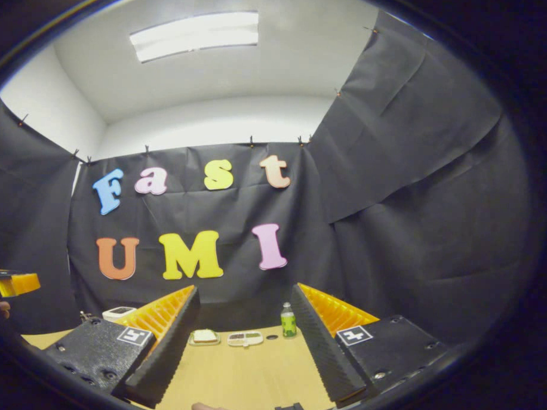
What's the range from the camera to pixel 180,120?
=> 80 in from the camera.
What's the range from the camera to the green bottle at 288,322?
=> 26 in from the camera.
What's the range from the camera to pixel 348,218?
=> 42 in from the camera.
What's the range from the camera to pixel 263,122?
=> 87 in from the camera.
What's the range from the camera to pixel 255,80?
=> 90 in from the camera.
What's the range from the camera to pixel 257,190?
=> 52 in from the camera.
